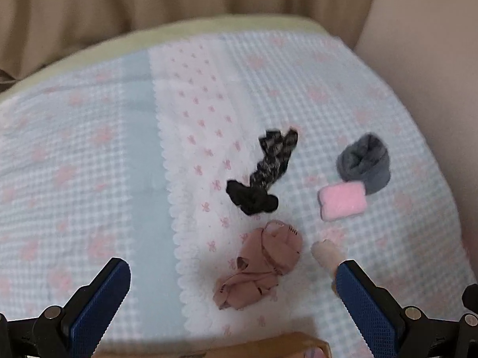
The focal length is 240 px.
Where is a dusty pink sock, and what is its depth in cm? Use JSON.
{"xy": [262, 266], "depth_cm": 30.1}
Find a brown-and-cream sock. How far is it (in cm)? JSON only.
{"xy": [325, 252], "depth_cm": 32.2}
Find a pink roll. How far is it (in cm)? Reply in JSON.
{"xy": [343, 199], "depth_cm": 32.0}
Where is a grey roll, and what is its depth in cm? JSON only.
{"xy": [365, 163], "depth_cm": 32.4}
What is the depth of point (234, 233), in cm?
34.1
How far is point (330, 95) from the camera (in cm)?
45.3
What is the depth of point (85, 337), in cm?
6.4
